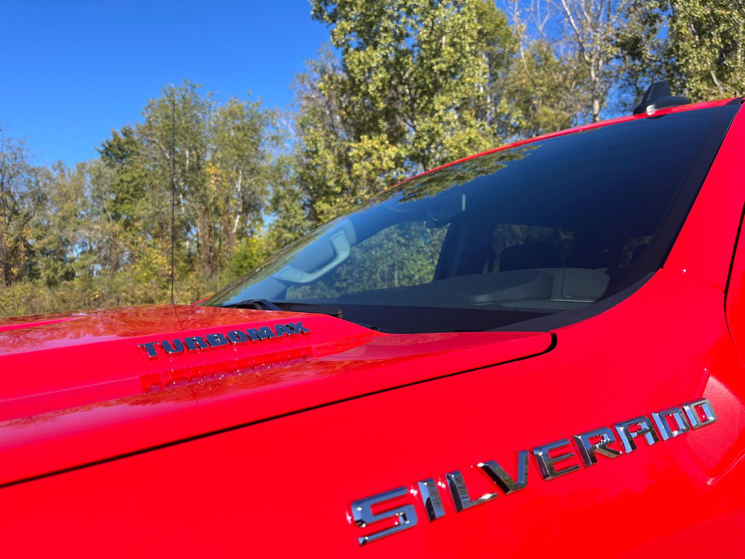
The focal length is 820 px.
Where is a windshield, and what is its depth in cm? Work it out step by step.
Location: (505, 233)
Edges: (203, 303), (706, 169)
Size in pixels = sqrt((706 - 203)**2 + (303 - 169)**2) = 521 px
Actual size ~ 125.6 cm
Distance from the camera = focal length * actual size / size in pixels = 820 * 125.6 / 521 = 197.7 cm
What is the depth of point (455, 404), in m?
1.276
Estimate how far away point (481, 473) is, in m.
1.227
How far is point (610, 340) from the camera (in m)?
1.415
